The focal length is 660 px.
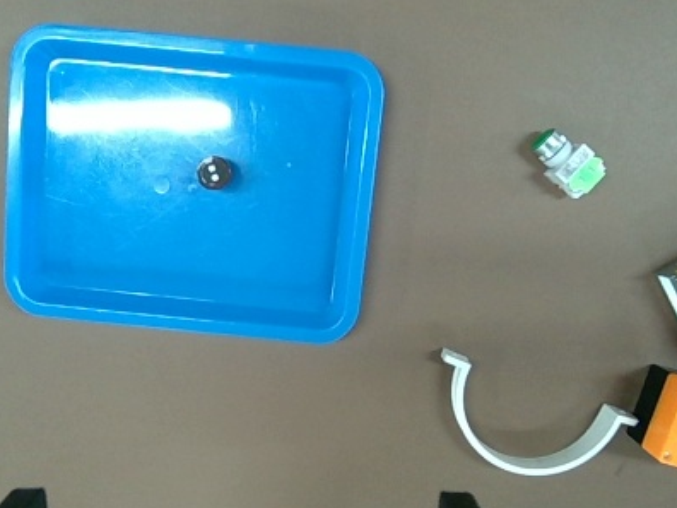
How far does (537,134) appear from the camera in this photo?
0.63m

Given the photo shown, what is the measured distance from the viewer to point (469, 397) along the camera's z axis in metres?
0.66

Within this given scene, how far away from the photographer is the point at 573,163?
609mm

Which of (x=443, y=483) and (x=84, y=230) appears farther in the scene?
(x=443, y=483)

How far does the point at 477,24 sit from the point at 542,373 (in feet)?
1.10

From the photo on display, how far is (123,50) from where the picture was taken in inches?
22.83

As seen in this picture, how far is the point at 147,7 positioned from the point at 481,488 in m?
0.56

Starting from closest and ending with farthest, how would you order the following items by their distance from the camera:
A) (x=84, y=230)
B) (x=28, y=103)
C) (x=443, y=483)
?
1. (x=28, y=103)
2. (x=84, y=230)
3. (x=443, y=483)

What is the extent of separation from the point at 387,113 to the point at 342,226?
111 millimetres

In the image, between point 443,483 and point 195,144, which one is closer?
point 195,144

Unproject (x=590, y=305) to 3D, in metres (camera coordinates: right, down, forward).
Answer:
(0.242, 0.050, 0.659)

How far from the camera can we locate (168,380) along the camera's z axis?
2.097 ft

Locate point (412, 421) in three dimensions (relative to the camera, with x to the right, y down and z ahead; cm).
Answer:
(7.3, 16.7, 66.2)

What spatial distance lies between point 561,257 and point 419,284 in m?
0.14

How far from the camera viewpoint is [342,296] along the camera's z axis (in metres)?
0.62

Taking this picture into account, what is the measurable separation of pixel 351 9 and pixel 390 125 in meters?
0.11

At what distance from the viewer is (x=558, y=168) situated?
0.61m

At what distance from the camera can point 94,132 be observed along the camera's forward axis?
1.984 ft

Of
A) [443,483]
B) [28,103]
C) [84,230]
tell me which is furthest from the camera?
[443,483]

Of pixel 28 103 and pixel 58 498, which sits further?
pixel 58 498

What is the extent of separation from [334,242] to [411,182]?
91 mm

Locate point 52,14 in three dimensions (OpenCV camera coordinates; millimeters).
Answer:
(-260, -218, 588)

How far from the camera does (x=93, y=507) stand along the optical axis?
25.63 inches
